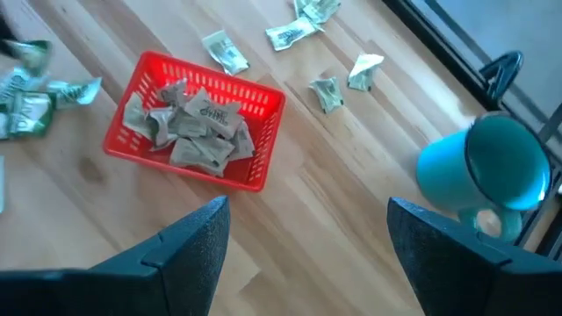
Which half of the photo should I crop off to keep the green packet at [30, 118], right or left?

right

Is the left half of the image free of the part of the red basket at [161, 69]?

no

